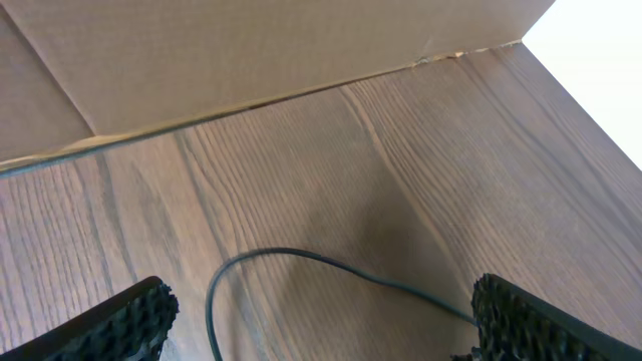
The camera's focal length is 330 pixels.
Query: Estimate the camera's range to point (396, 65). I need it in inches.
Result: 16.2
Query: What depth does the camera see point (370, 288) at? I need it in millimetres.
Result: 293
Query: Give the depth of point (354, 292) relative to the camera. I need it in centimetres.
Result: 28.8
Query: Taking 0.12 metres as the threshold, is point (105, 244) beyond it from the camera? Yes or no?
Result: Yes.
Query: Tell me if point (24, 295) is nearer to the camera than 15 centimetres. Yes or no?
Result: No.
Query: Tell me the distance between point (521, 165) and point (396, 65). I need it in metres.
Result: 0.201
